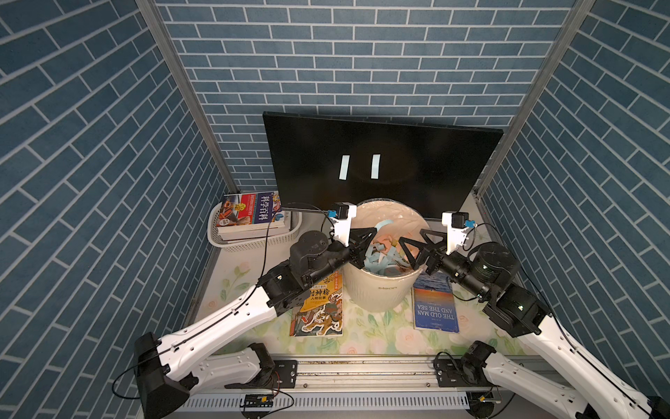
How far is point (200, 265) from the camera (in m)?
0.978
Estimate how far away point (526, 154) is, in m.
0.959
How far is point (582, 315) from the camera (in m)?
0.733
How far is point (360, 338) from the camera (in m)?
0.820
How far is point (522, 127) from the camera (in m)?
0.981
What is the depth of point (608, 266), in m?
0.659
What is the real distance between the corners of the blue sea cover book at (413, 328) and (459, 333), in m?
0.152
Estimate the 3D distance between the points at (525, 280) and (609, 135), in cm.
54.8
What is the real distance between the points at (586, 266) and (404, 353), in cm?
57.0
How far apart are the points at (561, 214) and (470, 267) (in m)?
0.512
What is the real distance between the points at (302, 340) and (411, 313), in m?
0.370
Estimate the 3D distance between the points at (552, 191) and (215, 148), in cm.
124.0
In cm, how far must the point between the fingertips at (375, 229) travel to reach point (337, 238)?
10.3
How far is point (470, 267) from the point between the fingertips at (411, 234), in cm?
16.1
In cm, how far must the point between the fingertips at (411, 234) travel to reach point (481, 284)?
18.8
